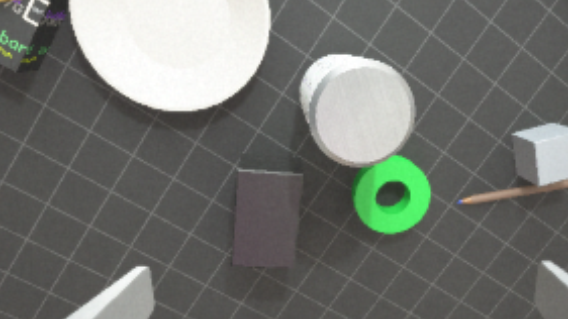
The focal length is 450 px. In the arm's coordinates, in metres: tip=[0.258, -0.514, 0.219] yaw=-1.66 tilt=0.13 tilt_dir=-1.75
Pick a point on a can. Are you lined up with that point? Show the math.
Can: at (356, 110)
Where the gripper would land: (298, 114)
Gap right in the picture ≈ 0.030 m
Gap up in the picture ≈ 0.021 m
Picture right, in the arm's axes = (cos(yaw), sin(yaw)) = (cos(-1.66), sin(-1.66)) = (-0.089, -0.996)
Picture up, in the arm's axes = (-sin(yaw), cos(yaw)) = (0.996, -0.089)
Move = gap right * picture right + gap up * picture up = 0.030 * (-0.089, -0.996) + 0.021 * (0.996, -0.089) = (0.018, -0.032) m
New position = tip + move = (0.258, -0.514) + (0.018, -0.032) = (0.276, -0.546) m
Length of the move = sqrt(0.018^2 + (-0.032)^2) = 0.037 m
Lined up (within 0.02 m)? 0.037 >= 0.02, so no
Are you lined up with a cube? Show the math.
Cube: at (548, 154)
Where the gripper would land: (298, 114)
Gap right in the picture ≈ 0.210 m
Gap up in the picture ≈ -0.035 m
Picture right, in the arm's axes = (cos(yaw), sin(yaw)) = (cos(-1.66), sin(-1.66)) = (-0.089, -0.996)
Picture up, in the arm's axes = (-sin(yaw), cos(yaw)) = (0.996, -0.089)
Move = gap right * picture right + gap up * picture up = 0.210 * (-0.089, -0.996) + (-0.035) * (0.996, -0.089) = (-0.054, -0.206) m
New position = tip + move = (0.258, -0.514) + (-0.054, -0.206) = (0.204, -0.720) m
Length of the move = sqrt((-0.054)^2 + (-0.206)^2) = 0.213 m
Lined up (within 0.02 m)? 0.213 >= 0.02, so no
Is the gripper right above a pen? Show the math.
Pen: at (528, 190)
Where the gripper would land: (298, 114)
Gap right in the picture ≈ 0.214 m
Gap up in the picture ≈ -0.079 m
Picture right, in the arm's axes = (cos(yaw), sin(yaw)) = (cos(-1.66), sin(-1.66)) = (-0.089, -0.996)
Picture up, in the arm's axes = (-sin(yaw), cos(yaw)) = (0.996, -0.089)
Move = gap right * picture right + gap up * picture up = 0.214 * (-0.089, -0.996) + (-0.079) * (0.996, -0.089) = (-0.098, -0.206) m
New position = tip + move = (0.258, -0.514) + (-0.098, -0.206) = (0.160, -0.720) m
Length of the move = sqrt((-0.098)^2 + (-0.206)^2) = 0.228 m
Lined up (within 0.02 m)? 0.228 >= 0.02, so no
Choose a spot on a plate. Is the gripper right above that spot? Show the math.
Plate: at (168, 9)
Where the gripper would land: (298, 114)
Gap right in the picture ≈ -0.096 m
Gap up in the picture ≈ 0.086 m
Picture right, in the arm's axes = (cos(yaw), sin(yaw)) = (cos(-1.66), sin(-1.66)) = (-0.089, -0.996)
Picture up, in the arm's axes = (-sin(yaw), cos(yaw)) = (0.996, -0.089)
Move = gap right * picture right + gap up * picture up = -0.096 * (-0.089, -0.996) + 0.086 * (0.996, -0.089) = (0.094, 0.088) m
New position = tip + move = (0.258, -0.514) + (0.094, 0.088) = (0.352, -0.426) m
Length of the move = sqrt(0.094^2 + 0.088^2) = 0.129 m
Lined up (within 0.02 m)? 0.129 >= 0.02, so no
